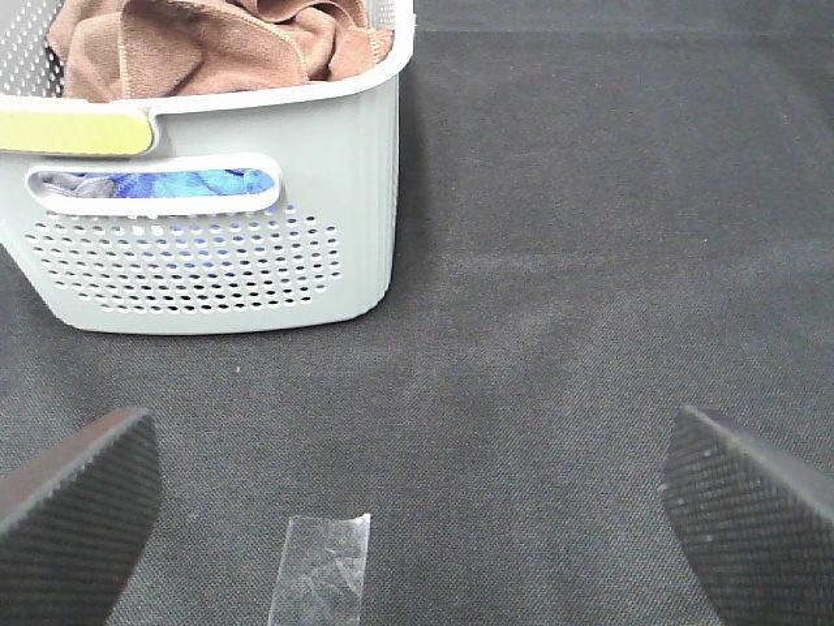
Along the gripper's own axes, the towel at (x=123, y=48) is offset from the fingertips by 18.9 cm left, 6.6 cm up and 36.2 cm forward.
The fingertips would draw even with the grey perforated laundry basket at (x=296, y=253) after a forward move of 25.8 cm.
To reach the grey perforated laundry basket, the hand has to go left.
